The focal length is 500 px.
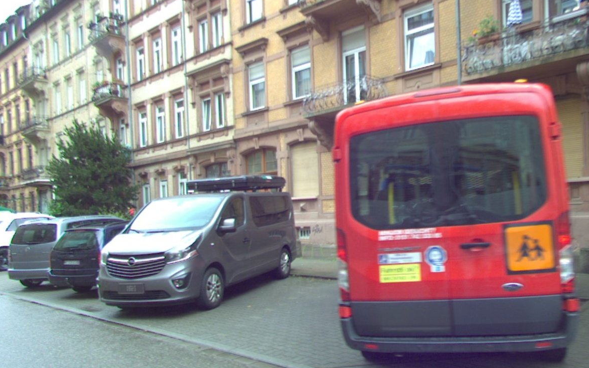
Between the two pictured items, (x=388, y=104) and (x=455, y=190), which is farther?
(x=388, y=104)

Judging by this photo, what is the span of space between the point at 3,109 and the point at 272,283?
45613 millimetres

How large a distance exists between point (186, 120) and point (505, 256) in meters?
23.2

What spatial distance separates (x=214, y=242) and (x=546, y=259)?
5869mm

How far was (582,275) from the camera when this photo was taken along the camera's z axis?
3.66 metres

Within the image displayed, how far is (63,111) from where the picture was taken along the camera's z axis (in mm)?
37733

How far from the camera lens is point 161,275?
777cm

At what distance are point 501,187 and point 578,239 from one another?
2.27ft

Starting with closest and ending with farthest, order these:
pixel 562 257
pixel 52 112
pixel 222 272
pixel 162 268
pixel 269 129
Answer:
pixel 562 257
pixel 162 268
pixel 222 272
pixel 269 129
pixel 52 112

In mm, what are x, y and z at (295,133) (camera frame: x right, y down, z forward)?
(79, -1914, 20073)

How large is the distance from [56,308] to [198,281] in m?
3.49

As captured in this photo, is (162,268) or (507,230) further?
(162,268)

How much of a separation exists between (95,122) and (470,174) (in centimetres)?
3292

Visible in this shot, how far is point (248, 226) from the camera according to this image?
9.66 m

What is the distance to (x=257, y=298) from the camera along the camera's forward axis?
9.14 m

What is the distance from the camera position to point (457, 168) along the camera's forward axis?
391cm

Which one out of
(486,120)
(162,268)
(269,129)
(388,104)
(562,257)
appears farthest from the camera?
(269,129)

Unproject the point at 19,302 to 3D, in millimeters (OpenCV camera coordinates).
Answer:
(-5715, 2426, 10937)

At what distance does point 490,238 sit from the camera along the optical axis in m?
3.75

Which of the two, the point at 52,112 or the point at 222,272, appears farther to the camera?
the point at 52,112

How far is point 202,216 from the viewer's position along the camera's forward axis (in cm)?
1145

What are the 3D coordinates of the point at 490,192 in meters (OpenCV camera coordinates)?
(1.53, 0.06, 3.78)

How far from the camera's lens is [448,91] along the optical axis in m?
4.00
